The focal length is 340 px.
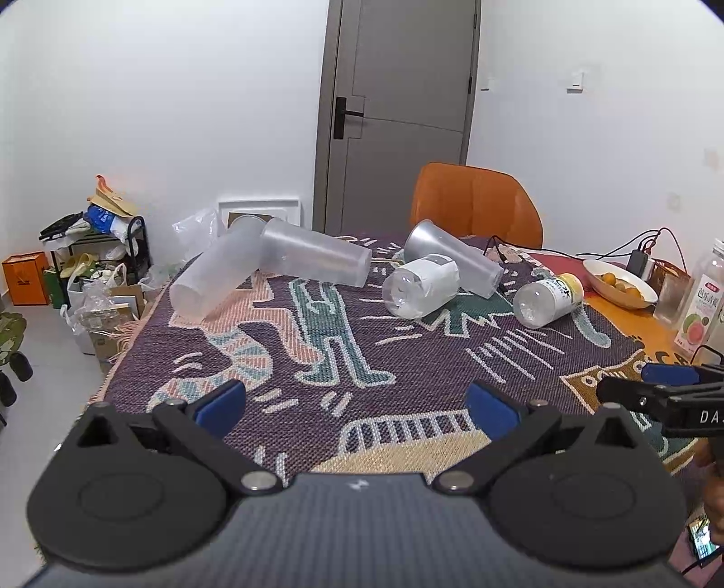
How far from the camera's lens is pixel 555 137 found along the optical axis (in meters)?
1.041

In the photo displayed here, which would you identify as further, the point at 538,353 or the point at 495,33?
the point at 495,33

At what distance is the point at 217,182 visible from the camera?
5.127ft

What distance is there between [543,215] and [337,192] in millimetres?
1034

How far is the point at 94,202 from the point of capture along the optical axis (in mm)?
1309

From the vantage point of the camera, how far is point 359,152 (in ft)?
5.346

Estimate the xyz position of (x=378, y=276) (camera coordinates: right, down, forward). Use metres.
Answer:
(0.030, -0.039, 0.501)

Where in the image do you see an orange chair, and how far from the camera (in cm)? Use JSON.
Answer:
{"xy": [475, 202], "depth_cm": 94.7}

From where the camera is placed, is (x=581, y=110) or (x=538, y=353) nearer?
(x=538, y=353)

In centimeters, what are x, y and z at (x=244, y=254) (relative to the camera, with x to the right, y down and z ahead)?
(-15.4, -6.5, 43.5)

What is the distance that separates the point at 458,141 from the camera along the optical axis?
1690mm

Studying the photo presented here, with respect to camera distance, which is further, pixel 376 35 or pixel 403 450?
pixel 376 35

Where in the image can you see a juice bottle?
(701, 298)

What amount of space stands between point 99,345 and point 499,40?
2.269 metres

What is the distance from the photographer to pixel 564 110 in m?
0.956

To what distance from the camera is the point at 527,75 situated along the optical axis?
43.43 inches

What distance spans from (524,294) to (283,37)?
165.9cm

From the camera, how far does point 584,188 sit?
95.1 centimetres

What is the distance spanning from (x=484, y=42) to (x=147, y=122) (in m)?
1.845
